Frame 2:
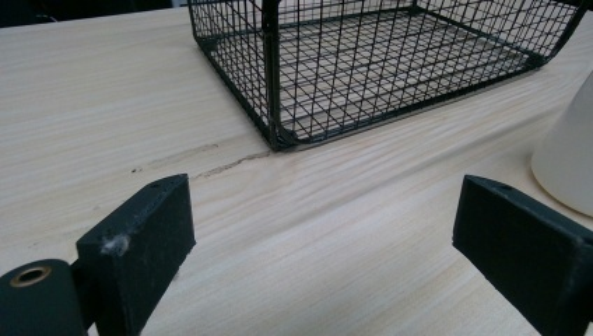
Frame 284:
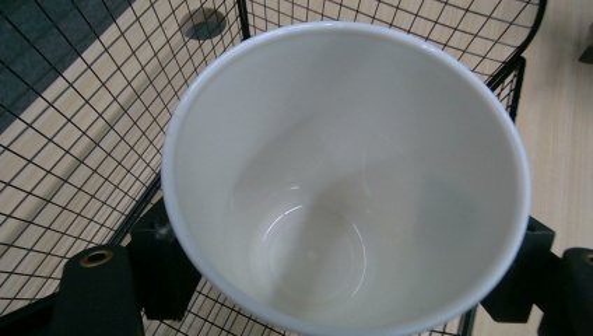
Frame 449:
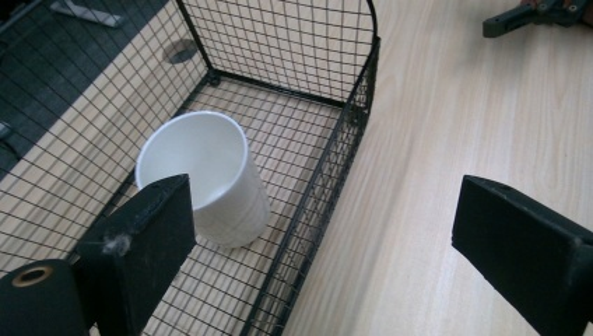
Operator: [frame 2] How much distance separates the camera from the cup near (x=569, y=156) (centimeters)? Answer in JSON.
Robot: {"result_cm": 16.6}
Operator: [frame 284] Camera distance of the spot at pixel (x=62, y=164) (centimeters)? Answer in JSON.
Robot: {"result_cm": 24.9}
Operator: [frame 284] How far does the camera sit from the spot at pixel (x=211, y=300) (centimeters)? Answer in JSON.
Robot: {"result_cm": 21.0}
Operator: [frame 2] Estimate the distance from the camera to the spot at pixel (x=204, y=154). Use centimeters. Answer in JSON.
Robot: {"result_cm": 19.9}
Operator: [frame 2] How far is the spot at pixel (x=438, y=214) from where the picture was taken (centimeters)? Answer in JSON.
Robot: {"result_cm": 17.1}
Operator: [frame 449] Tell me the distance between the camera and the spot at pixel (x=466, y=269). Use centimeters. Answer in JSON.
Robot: {"result_cm": 24.2}
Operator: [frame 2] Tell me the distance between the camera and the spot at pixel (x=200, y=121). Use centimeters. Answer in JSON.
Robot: {"result_cm": 22.7}
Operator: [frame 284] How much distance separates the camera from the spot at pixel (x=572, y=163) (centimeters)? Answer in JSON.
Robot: {"result_cm": 27.0}
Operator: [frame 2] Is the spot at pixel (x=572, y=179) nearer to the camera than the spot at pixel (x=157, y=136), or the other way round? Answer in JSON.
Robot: {"result": "spot at pixel (x=572, y=179)"}
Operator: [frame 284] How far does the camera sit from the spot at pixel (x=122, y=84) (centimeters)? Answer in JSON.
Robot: {"result_cm": 28.7}
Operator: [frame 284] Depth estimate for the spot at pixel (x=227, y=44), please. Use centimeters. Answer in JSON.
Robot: {"result_cm": 31.2}
